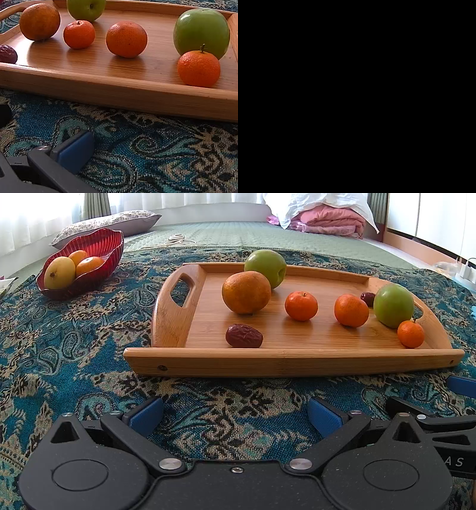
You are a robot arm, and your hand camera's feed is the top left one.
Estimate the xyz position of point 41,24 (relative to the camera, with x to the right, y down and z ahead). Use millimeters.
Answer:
(-94, -82, 258)

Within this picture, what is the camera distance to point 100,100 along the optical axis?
18.3 centimetres

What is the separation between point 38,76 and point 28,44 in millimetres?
123

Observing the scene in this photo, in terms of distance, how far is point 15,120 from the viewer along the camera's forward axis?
0.18 meters

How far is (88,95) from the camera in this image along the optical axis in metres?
0.18

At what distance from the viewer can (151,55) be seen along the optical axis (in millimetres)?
245

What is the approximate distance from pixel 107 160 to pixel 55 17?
194 mm

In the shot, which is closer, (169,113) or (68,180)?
(68,180)

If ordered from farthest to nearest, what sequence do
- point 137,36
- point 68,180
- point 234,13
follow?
point 234,13 → point 137,36 → point 68,180

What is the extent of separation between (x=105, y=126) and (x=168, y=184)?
66 millimetres

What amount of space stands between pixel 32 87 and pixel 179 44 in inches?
5.69

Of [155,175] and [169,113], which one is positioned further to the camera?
[169,113]

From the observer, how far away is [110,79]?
0.17 m

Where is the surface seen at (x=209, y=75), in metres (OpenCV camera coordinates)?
(0.073, -0.017, 0.178)

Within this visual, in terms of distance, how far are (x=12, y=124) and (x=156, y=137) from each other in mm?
113

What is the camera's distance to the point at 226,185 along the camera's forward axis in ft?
0.40

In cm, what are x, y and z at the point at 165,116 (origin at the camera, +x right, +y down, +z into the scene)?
(3.5, 1.5, 17.7)

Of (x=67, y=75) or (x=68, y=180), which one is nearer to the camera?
(x=68, y=180)

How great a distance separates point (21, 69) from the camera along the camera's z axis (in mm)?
190

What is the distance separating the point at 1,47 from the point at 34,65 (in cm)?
4.5

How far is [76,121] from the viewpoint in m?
0.18

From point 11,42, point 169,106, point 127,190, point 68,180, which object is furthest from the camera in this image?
point 11,42

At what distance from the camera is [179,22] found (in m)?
0.22
